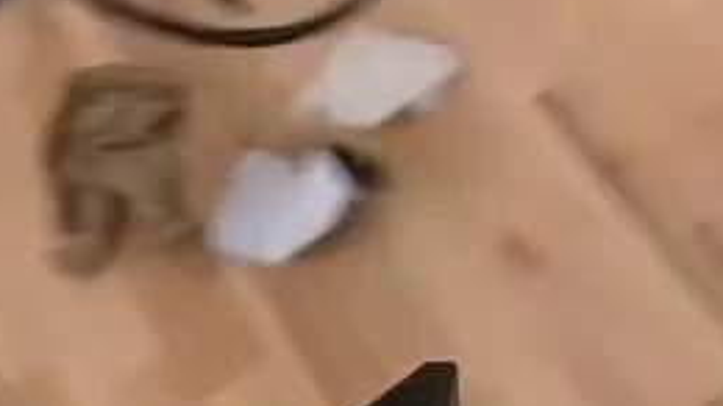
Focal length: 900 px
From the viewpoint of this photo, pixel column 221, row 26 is 51.6 cm away.
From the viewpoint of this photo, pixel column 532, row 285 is 41.8 cm away.
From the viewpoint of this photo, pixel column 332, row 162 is 43.4 cm away.
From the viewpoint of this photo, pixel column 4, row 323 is 51.4 cm away.
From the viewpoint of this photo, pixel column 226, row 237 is 45.7 cm away.
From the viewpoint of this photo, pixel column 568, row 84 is 43.8 cm away.
